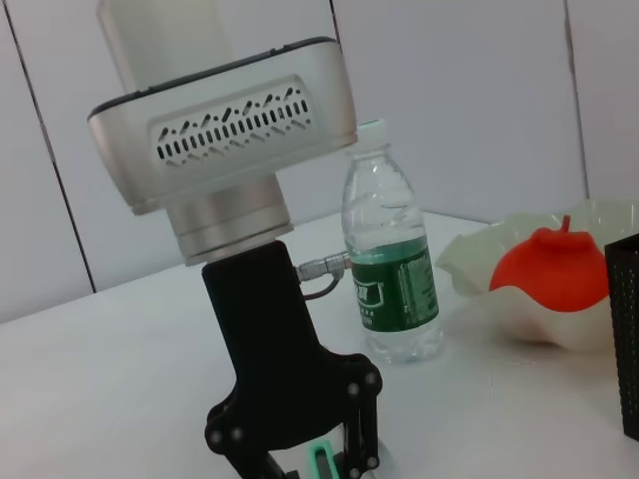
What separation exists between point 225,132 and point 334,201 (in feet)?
2.363

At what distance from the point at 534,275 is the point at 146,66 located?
0.308 m

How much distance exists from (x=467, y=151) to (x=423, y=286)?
35.1 cm

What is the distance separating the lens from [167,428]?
50.8 cm

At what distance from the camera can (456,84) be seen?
0.797m

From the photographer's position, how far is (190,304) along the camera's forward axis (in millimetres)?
762

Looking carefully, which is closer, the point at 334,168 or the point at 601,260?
the point at 601,260

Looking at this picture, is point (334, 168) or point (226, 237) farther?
point (334, 168)

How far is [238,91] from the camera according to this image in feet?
0.977

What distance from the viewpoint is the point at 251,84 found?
11.76 inches

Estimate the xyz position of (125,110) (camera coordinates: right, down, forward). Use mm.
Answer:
(-79, -53, 292)

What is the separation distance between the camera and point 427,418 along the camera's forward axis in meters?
0.451

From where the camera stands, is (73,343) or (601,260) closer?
(601,260)

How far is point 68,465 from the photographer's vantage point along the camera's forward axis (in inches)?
19.21

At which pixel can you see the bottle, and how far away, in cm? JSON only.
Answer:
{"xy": [390, 260], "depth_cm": 49.9}

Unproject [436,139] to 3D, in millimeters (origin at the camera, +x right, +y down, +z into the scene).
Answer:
(142, -122, 864)

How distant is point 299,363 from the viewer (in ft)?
1.115

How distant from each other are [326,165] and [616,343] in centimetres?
66.0

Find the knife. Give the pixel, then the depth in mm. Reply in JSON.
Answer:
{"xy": [320, 471], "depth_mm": 410}
